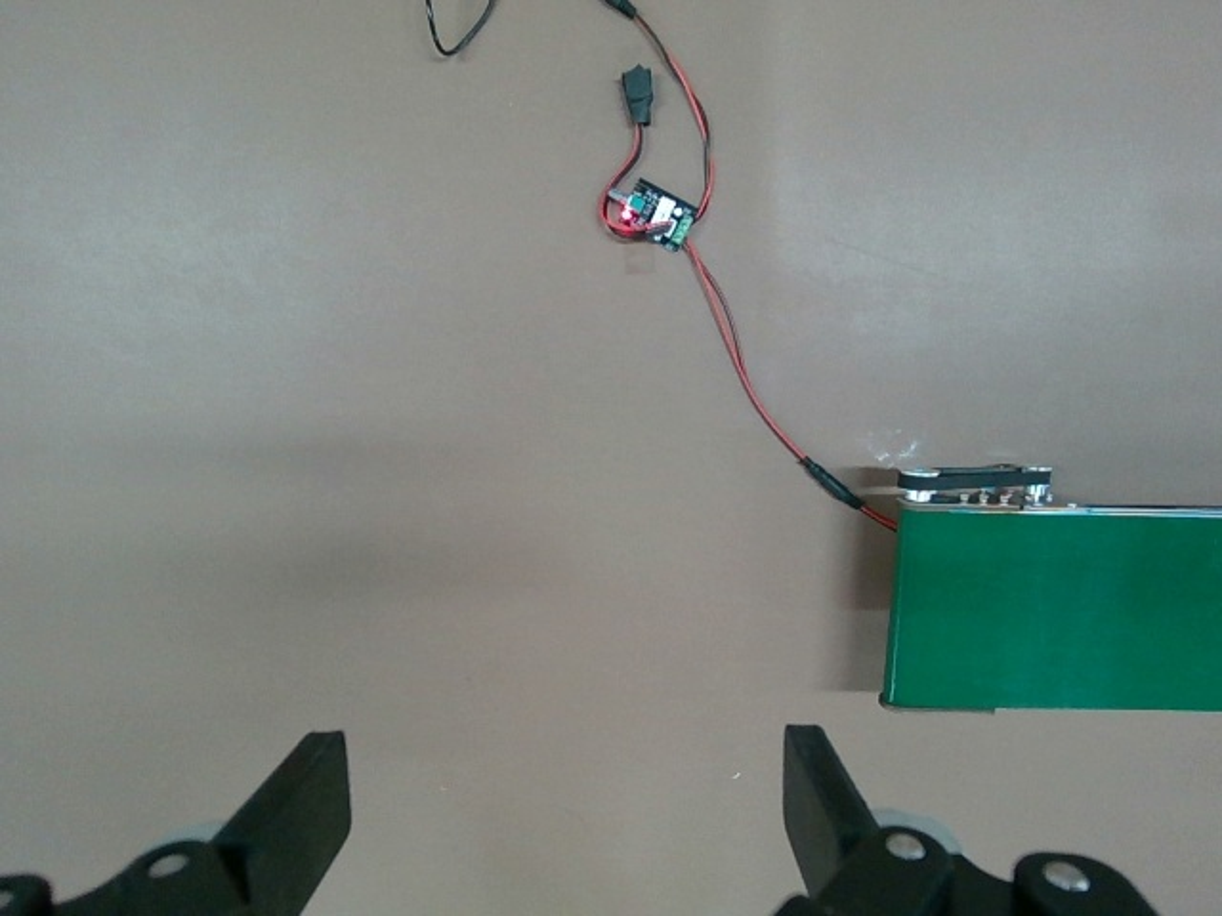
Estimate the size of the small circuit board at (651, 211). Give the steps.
True size ≈ 5.0 cm
Edges: (628, 199), (688, 232)
Apparent size = √((688 - 628)² + (232 - 199)²) = 68 px
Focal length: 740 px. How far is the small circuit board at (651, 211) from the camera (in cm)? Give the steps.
Distance from the camera = focal length · true size / apparent size = 740 · 5.0 / 68 = 54.4 cm
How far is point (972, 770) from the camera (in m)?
0.627
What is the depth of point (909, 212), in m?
0.548
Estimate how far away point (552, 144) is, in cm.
54.0
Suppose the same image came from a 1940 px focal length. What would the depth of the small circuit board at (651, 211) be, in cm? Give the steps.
Distance from the camera = focal length · true size / apparent size = 1940 · 5.0 / 68 = 142.6 cm
